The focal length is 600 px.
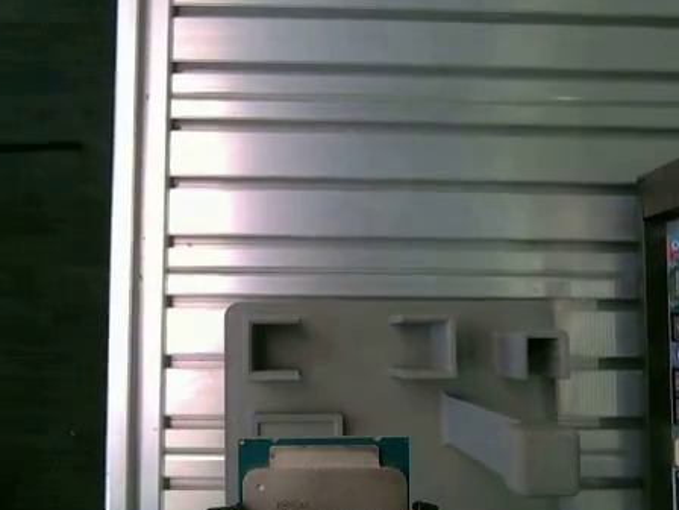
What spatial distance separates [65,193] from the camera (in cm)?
120.4

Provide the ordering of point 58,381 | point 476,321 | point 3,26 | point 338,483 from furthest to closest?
point 3,26 → point 58,381 → point 476,321 → point 338,483

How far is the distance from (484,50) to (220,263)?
0.767ft

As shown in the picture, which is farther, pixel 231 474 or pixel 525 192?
pixel 525 192

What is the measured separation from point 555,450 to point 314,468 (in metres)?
0.147

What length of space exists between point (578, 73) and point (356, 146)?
164 millimetres

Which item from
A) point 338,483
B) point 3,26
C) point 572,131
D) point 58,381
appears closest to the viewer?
point 338,483

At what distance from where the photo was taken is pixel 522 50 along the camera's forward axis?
438 millimetres

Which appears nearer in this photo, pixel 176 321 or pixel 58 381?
pixel 176 321

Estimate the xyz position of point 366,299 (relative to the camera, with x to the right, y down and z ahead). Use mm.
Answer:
(17, 30, 406)

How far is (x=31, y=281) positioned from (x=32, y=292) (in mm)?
22

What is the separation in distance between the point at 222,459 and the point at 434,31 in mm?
324

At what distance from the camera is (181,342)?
38.9 centimetres

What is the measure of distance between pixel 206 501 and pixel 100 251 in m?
0.926

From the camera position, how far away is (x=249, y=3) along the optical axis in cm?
42.2

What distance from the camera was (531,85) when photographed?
0.435m

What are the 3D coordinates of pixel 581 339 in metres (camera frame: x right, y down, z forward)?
(0.162, 0.057, 0.416)

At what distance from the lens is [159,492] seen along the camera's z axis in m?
0.375

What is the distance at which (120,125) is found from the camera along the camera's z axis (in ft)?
1.311

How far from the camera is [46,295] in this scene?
1172 millimetres

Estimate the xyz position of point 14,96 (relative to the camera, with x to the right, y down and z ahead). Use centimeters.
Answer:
(-68.1, -33.3, 122.3)

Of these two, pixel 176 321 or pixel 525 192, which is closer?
pixel 176 321

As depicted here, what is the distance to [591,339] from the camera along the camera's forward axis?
1.367ft
